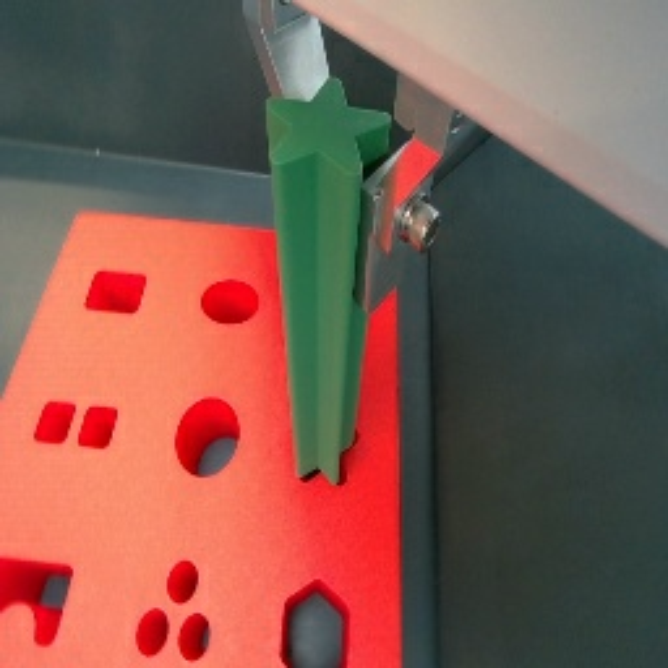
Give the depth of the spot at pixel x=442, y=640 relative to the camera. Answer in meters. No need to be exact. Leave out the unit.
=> 0.22
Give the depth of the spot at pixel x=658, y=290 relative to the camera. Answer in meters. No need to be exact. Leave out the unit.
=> 0.20
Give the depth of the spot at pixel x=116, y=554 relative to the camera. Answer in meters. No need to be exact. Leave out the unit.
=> 0.20
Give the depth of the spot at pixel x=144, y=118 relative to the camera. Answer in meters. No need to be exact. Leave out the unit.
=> 0.36
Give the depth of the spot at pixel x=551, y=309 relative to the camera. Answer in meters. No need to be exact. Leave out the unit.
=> 0.24
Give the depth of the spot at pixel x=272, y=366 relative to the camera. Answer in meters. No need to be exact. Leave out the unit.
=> 0.25
